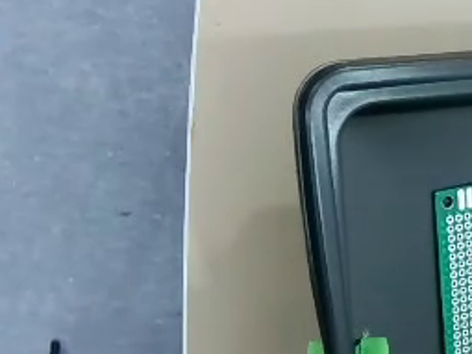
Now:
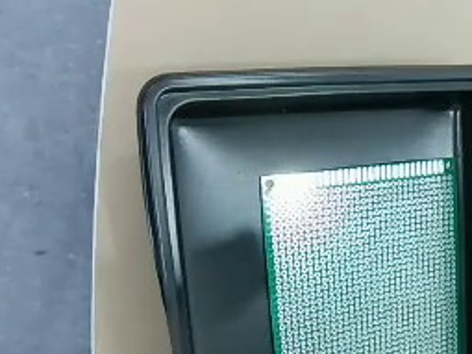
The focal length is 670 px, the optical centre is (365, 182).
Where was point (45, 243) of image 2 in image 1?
[129, 204]
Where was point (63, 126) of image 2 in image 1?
[147, 84]
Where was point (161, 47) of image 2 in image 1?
[262, 10]
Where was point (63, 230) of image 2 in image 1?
[148, 191]
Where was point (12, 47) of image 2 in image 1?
[90, 4]
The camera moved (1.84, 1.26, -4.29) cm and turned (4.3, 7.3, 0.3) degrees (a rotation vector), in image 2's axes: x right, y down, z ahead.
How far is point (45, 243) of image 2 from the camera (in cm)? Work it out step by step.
Same point in image 1: (129, 204)
Lens distortion: too large to triangulate
Depth ≈ 101.0 cm
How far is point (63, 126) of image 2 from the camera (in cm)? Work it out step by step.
Same point in image 1: (147, 84)
Lens distortion: too large to triangulate
Depth ≈ 101.0 cm
